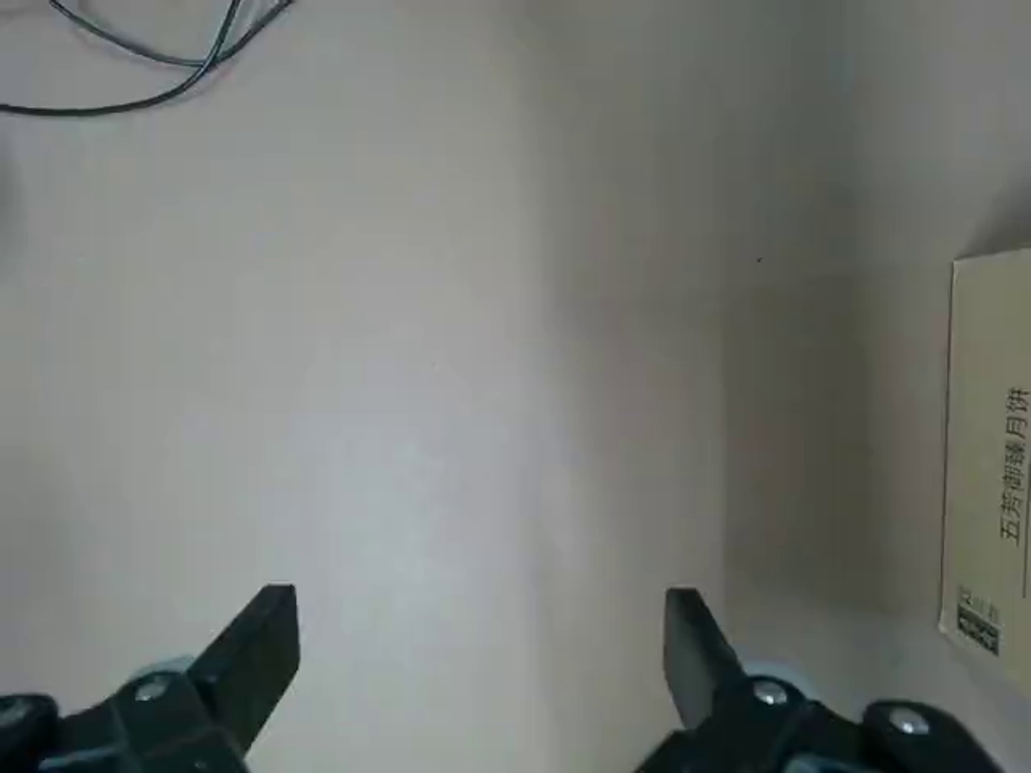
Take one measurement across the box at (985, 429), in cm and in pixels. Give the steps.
Real size ~ 33.0 cm
Edges: (985, 256), (985, 661)
Size in pixels = 661 - 256 = 405 px
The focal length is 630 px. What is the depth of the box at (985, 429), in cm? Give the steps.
Depth = focal length * real size / size in pixels = 630 * 33.0 / 405 = 51.3 cm
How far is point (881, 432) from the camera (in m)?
0.56
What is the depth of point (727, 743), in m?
0.08
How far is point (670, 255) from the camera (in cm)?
53.7
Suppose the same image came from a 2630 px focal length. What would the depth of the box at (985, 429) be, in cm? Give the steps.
Depth = focal length * real size / size in pixels = 2630 * 33.0 / 405 = 214.3 cm
